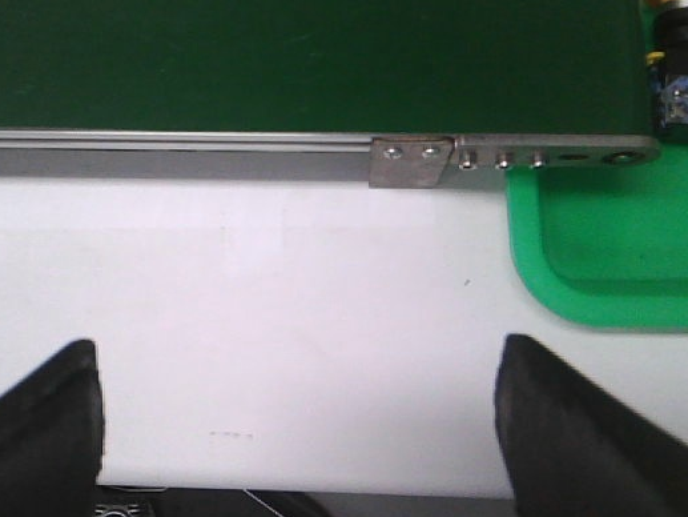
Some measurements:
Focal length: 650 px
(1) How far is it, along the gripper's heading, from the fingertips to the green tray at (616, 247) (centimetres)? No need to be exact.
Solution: About 19 cm
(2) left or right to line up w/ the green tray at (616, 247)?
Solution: Right
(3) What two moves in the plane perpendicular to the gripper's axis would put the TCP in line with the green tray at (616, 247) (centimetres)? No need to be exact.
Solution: Right by 15 cm, down by 6 cm
